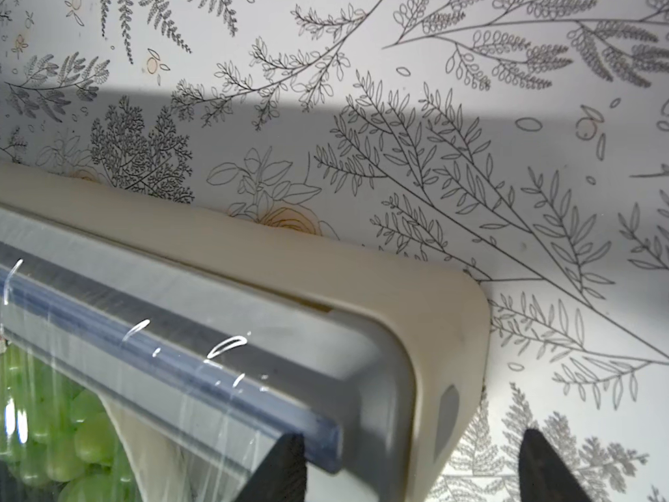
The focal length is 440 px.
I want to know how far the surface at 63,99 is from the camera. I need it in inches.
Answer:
10.8 in
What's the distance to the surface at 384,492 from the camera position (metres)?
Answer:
0.095 m
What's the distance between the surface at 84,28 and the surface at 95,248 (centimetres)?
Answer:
16.6 cm
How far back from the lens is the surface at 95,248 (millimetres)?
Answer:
148 mm
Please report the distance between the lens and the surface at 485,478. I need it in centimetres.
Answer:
14.9 cm
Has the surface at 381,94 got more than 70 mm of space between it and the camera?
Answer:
Yes
